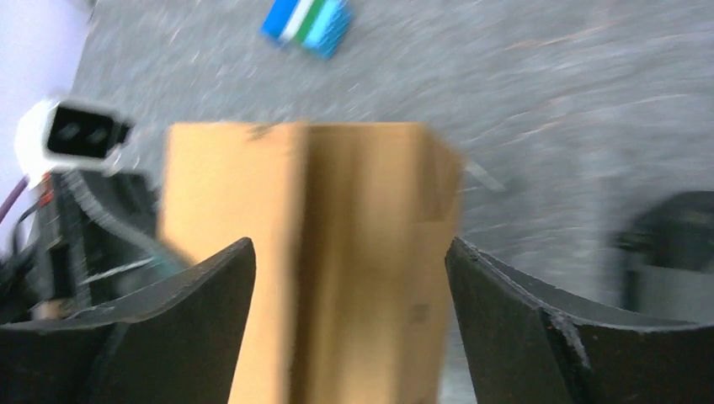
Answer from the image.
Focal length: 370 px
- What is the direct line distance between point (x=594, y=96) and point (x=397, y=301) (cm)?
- It comes to 29.6 centimetres.
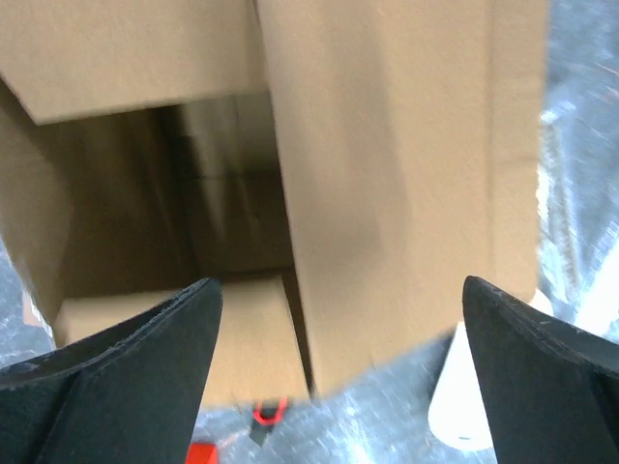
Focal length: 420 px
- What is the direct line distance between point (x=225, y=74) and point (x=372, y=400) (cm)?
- It comes to 32.2 centimetres.
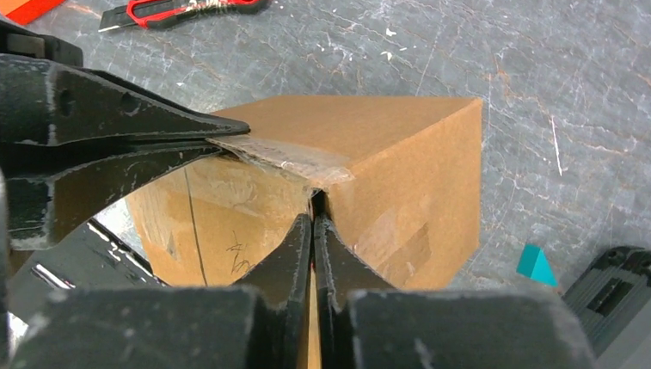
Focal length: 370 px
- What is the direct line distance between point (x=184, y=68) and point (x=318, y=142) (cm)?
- It comes to 25.6 centimetres.
